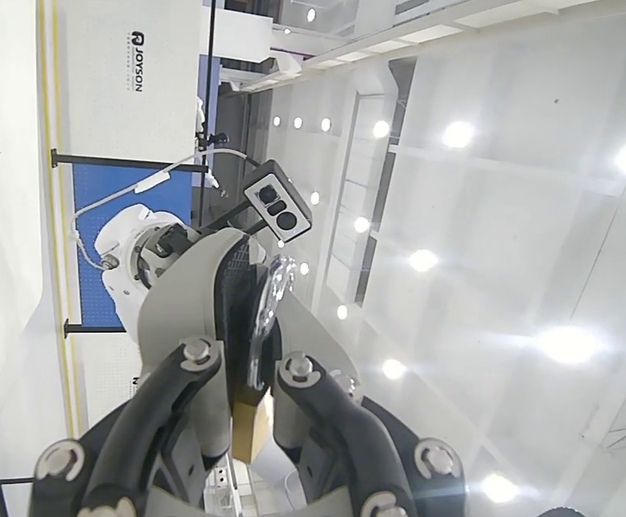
Q1. between the point at (119, 18) and the point at (187, 352) which is further from camera
A1. The point at (119, 18).

Q2. between the point at (380, 196) and the point at (566, 489) which is further from camera
A2. The point at (380, 196).

Q3. between the point at (609, 511) and the point at (45, 146) which is further from camera
A3. The point at (609, 511).

Q4. More than 1 m between the camera and the point at (95, 43)? Yes or no?
A4. Yes.

Q5. What's the straight distance from the point at (380, 196) over to the point at (119, 18)?
A5. Approx. 4.36 m.

Q6. What distance is there between the point at (95, 43) and the point at (187, 352)?
A6. Approx. 3.24 m.

Q7. How long would a straight line from the point at (566, 489) to the point at (609, 511) be?
A7. Approx. 0.44 m.

